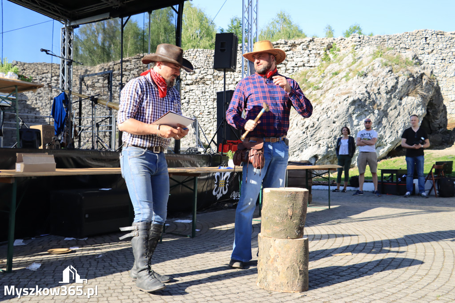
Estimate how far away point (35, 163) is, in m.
3.305
